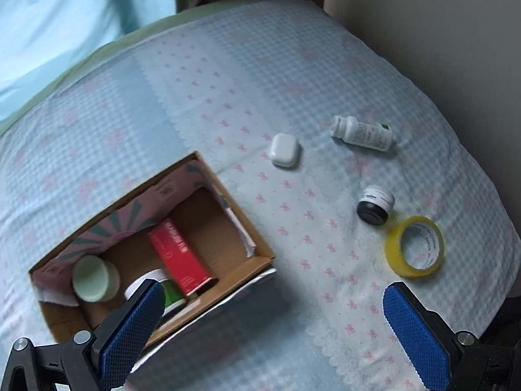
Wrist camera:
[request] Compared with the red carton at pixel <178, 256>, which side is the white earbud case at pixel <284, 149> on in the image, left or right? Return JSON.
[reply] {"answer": "right"}
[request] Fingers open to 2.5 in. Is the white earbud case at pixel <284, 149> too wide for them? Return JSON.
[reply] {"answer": false}
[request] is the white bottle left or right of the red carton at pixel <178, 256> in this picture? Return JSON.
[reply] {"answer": "right"}
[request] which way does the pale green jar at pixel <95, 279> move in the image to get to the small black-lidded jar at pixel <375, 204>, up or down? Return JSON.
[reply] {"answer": "up"}
